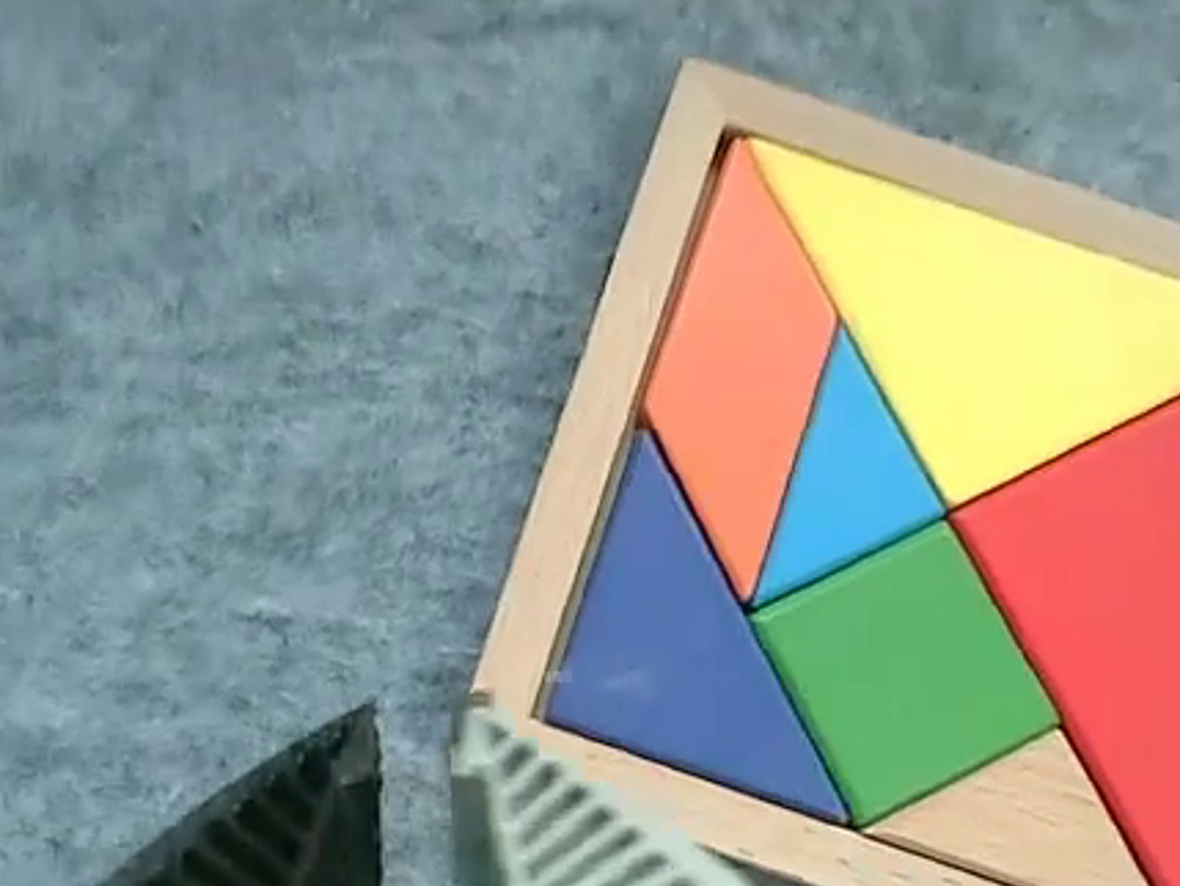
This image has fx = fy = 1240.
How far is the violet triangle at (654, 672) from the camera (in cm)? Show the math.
Real span ≈ 3.3 cm
Edge pixels: (559, 722), (747, 624)
Span in the image = √((747 − 559)² + (722 − 624)²) = 212 px
Depth = focal length × real span / span in the image = 1240 × 3.3 / 212 = 19.3 cm
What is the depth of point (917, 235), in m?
0.202
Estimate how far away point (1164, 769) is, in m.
0.189
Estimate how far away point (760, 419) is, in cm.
19.6
